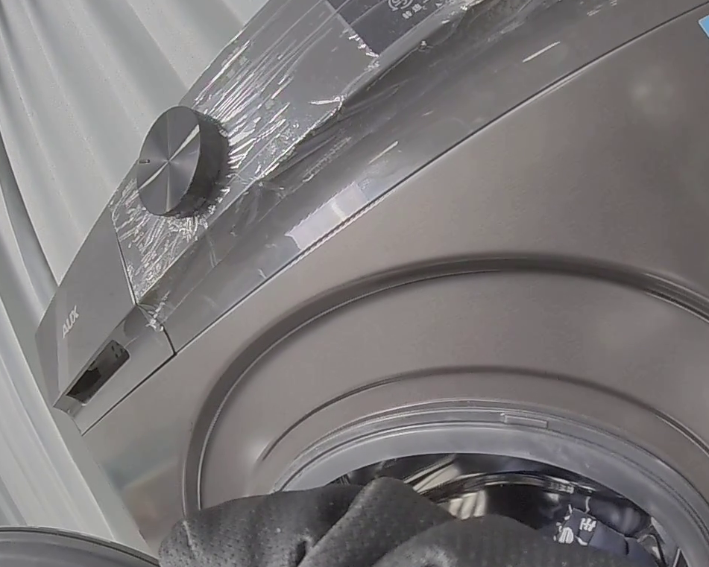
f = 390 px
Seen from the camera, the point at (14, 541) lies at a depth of 18.0 cm.
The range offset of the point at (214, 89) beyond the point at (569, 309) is 4.2 cm.
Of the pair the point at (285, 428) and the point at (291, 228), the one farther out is the point at (285, 428).
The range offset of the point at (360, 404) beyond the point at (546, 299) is 4.3 cm.
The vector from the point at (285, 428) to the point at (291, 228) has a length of 11.7 cm.
